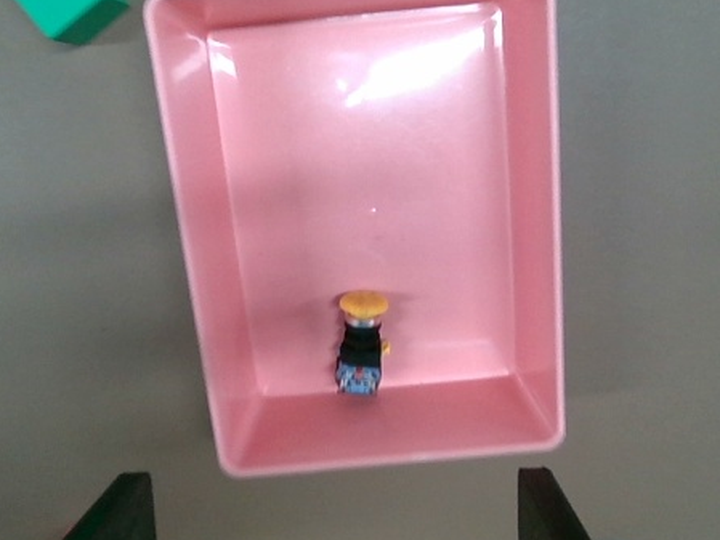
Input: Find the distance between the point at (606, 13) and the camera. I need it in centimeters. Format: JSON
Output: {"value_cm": 44.5}
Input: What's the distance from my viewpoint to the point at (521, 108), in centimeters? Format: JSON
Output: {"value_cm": 43.0}
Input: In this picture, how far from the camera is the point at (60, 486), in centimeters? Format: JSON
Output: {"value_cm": 56.1}
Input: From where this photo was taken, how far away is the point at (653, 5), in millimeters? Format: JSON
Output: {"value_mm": 443}
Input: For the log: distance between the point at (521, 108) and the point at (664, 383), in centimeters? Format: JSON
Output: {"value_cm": 27.5}
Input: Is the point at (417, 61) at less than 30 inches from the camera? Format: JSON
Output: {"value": true}
